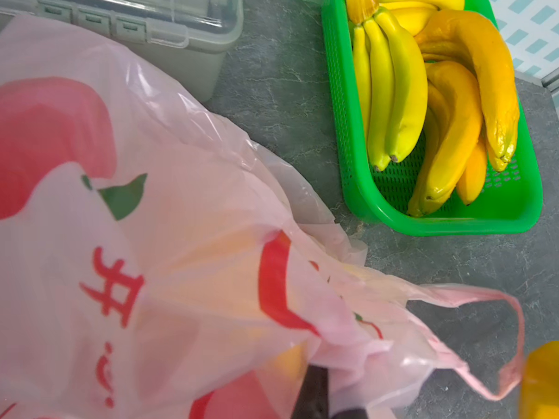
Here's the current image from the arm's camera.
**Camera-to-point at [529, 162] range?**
roughly 34.9 centimetres

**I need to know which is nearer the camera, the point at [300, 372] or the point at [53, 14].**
the point at [300, 372]

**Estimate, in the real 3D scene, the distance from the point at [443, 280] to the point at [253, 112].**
roughly 30.8 centimetres

